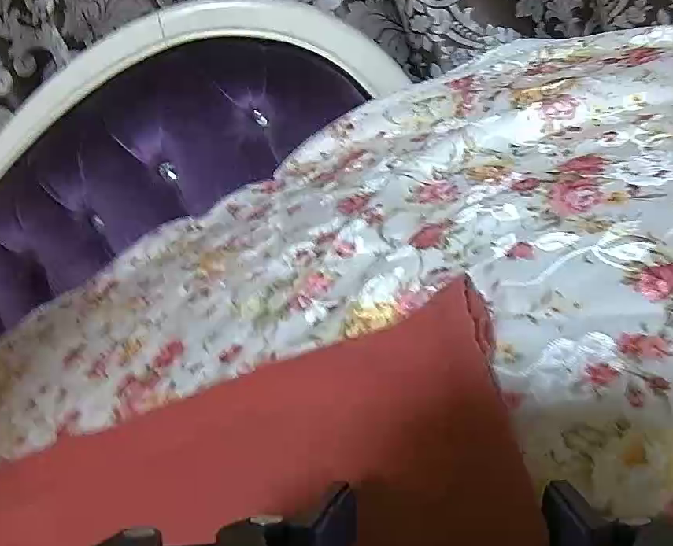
How far into the scene is the surface at <393, 258>, counting from the camera (inches)?
Roughly 10.2 in.

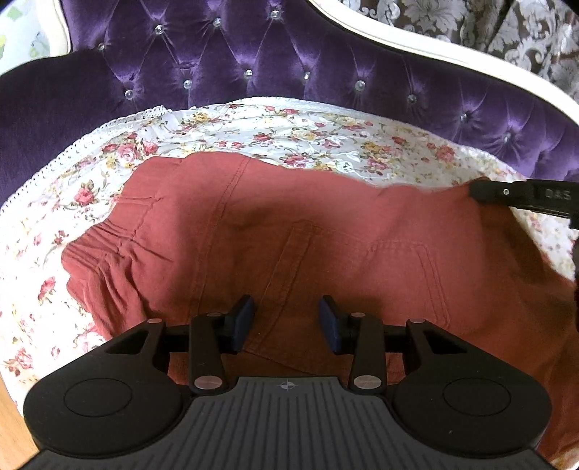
How far into the scene is the surface at <321, 351>, counting from the camera (inches)?
Roughly 5.1 in.

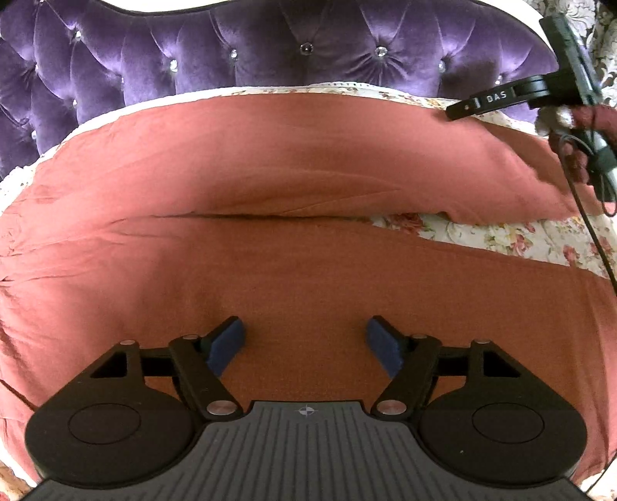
How far into the scene is the surface at <128, 165>, counting from the camera (inches)?
Roughly 8.3 in.

